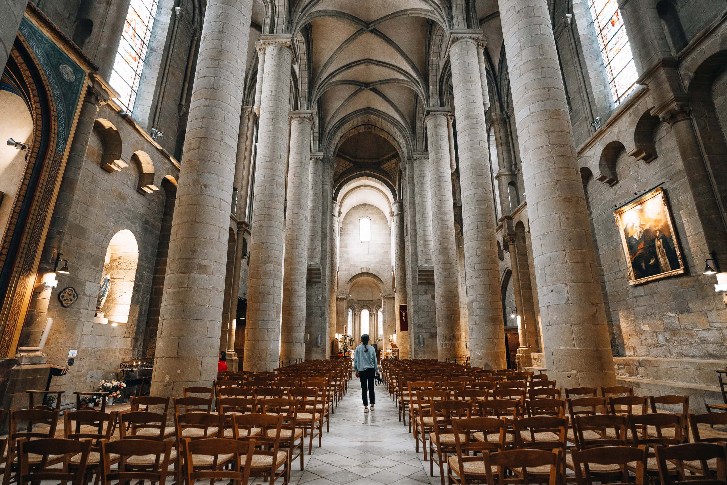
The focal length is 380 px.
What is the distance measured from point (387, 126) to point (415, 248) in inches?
363

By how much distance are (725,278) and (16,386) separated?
1289 cm

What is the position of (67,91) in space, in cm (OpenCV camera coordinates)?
(-582, -297, 749)

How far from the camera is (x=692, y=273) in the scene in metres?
8.45

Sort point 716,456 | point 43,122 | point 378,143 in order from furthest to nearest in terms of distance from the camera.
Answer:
point 378,143 → point 43,122 → point 716,456

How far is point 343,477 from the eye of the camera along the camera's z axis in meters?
3.96

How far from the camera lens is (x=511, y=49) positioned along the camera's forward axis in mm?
7734

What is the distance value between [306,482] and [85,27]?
1104cm

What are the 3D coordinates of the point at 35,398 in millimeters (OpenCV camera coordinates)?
(-5696, 2704, 6617)

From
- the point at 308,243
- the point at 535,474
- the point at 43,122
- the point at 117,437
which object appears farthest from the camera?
the point at 308,243

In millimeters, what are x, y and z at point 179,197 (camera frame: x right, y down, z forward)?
(-3337, -817, 6891)

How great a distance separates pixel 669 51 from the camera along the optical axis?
8.87 metres

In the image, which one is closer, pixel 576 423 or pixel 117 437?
pixel 576 423

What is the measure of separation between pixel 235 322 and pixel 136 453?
15.5 meters

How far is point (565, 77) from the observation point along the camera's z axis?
1425 cm

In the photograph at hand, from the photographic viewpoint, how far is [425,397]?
482cm

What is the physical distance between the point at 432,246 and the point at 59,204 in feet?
49.7

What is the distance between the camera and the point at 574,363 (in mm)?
5797

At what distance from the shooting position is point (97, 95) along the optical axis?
8258 millimetres

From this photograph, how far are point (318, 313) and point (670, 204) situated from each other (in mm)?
16985

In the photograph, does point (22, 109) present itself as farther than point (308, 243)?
No

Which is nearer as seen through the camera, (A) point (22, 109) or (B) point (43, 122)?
(B) point (43, 122)

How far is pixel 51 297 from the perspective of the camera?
26.7 feet
